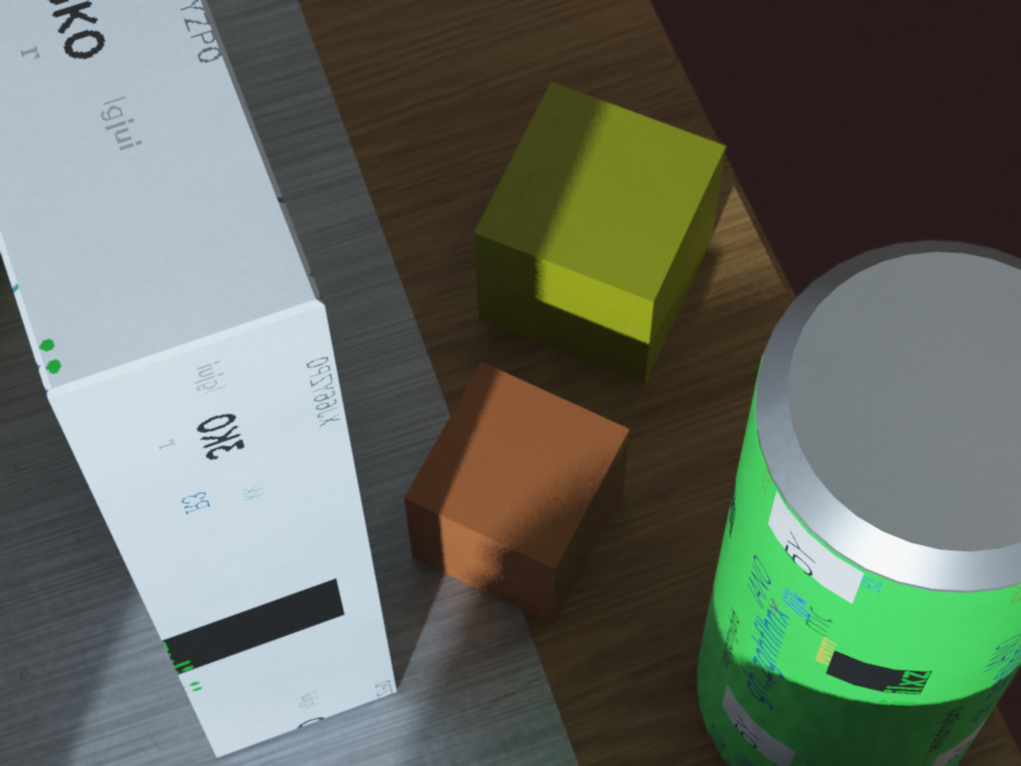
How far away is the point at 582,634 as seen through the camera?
43.6cm

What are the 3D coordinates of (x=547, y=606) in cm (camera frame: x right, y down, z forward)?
(0.7, 4.2, 42.9)

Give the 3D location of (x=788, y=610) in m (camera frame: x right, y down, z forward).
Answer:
(0.041, 0.034, 0.335)

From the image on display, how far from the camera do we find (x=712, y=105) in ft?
4.885

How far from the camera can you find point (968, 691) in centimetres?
34.8

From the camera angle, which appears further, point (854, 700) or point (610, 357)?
point (610, 357)

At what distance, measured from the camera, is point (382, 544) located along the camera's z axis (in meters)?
0.444

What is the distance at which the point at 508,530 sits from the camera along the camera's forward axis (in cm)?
41.2

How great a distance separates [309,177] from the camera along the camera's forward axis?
479mm

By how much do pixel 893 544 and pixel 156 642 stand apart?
0.182 m

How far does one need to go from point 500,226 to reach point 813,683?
0.121 m

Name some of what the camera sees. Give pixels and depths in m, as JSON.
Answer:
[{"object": "box", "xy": [188, 357], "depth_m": 0.282}]

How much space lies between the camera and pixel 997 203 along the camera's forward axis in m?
1.456

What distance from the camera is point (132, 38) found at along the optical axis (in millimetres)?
299

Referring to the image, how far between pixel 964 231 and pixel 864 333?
1162mm

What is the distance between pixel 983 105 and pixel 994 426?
4.000 feet

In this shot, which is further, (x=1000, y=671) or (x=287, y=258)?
(x=1000, y=671)

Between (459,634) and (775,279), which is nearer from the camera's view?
(459,634)
